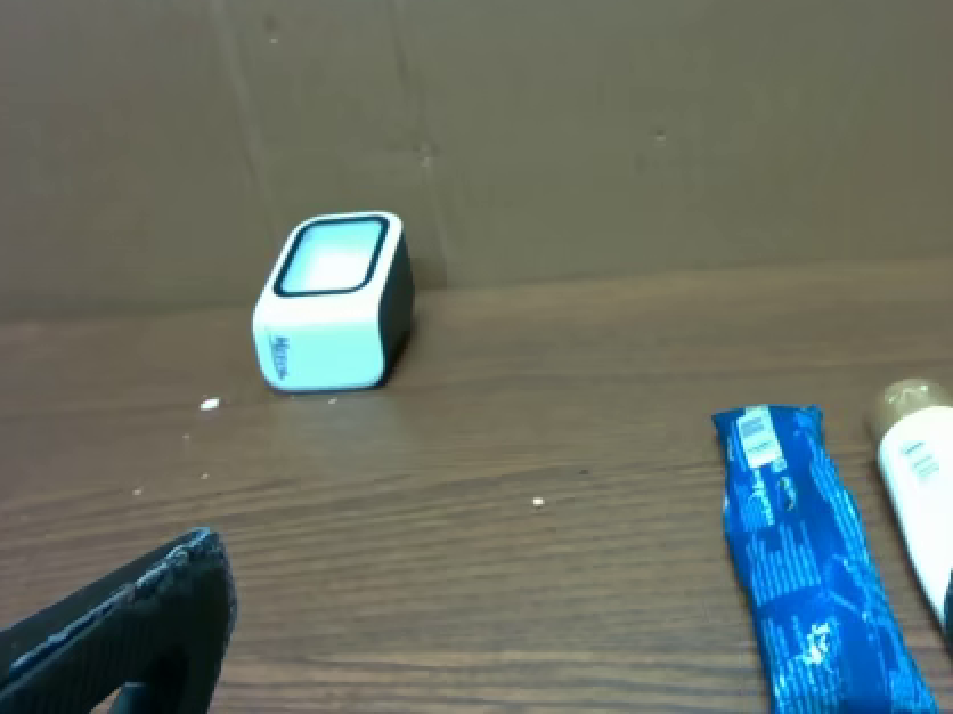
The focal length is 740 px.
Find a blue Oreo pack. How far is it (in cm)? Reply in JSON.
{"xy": [833, 648], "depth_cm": 25.2}
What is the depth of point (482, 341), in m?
0.558
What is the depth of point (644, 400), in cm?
46.3
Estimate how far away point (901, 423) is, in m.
0.346
